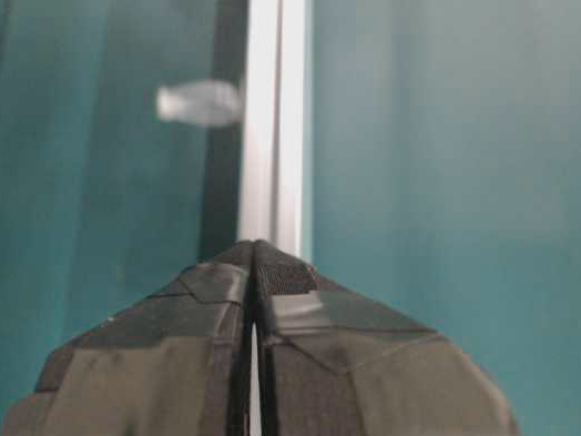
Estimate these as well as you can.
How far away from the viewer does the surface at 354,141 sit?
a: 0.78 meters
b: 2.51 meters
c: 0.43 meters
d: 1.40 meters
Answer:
c: 0.43 meters
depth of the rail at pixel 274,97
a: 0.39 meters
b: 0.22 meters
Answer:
a: 0.39 meters
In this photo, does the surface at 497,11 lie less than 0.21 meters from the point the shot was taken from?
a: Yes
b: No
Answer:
b: No
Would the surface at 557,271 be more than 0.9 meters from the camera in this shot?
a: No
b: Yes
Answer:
a: No
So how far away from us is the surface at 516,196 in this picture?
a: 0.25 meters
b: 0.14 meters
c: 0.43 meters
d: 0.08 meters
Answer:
c: 0.43 meters
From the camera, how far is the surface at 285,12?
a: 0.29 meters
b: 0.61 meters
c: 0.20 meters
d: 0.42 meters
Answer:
d: 0.42 meters
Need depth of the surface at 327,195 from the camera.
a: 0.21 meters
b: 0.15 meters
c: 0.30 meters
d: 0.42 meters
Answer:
d: 0.42 meters
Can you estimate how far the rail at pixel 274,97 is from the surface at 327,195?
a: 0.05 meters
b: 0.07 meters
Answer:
b: 0.07 meters
